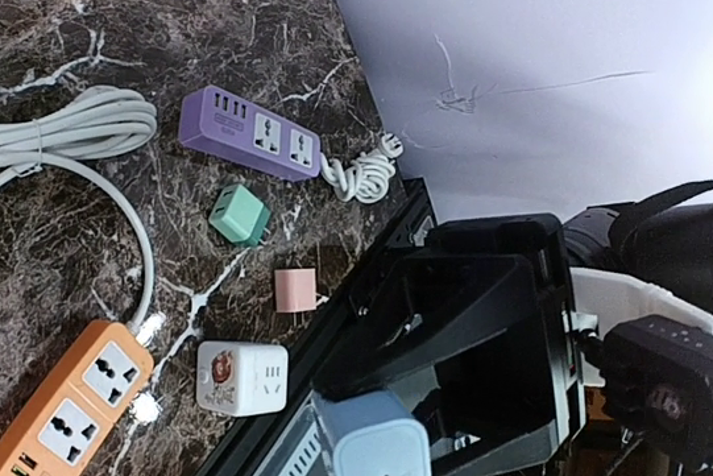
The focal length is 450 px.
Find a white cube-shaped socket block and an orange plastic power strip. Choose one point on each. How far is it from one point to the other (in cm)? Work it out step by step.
White cube-shaped socket block: at (243, 376), depth ≈ 33.6 cm
Orange plastic power strip: at (44, 450), depth ≈ 22.6 cm
Offset in the image plane ≈ 11.4 cm
Depth offset = 33.6 − 22.6 = 11.0 cm
Total distance = √(offset in the image plane² + depth offset²) = √(11.4² + 11.0²) = 15.8 cm
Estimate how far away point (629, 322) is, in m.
0.127
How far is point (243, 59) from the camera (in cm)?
40.8
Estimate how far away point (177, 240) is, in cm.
35.3
